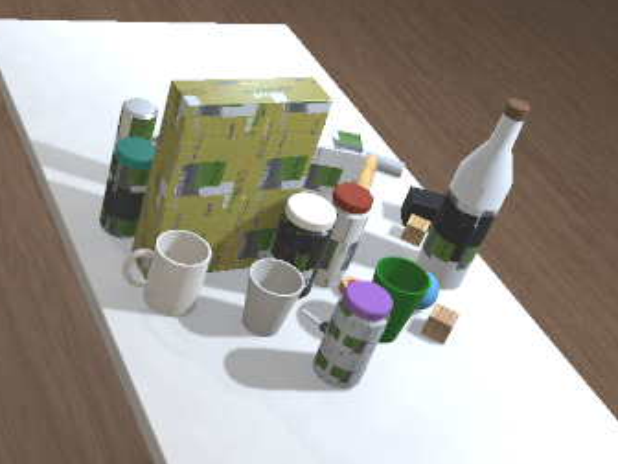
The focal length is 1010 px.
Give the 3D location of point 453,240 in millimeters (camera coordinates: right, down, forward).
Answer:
(204, 12, 1493)

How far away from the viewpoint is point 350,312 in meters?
1.245

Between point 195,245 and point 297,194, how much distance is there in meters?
0.157

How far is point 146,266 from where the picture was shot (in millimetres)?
1358

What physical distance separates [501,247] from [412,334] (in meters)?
1.486

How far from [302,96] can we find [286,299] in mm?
258

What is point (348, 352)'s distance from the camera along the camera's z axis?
1268 millimetres

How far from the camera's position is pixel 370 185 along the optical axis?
1.682m

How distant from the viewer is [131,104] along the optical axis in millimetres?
1453

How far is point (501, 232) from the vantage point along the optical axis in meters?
2.936

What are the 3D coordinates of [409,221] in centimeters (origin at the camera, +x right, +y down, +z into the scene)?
(15.3, -1.6, 160.4)

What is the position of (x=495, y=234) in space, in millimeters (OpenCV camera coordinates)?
(515, 8, 2920)

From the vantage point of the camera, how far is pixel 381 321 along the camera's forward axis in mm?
1251

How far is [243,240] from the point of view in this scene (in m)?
1.408

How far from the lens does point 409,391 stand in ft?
4.423

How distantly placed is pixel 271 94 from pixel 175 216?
7.86 inches
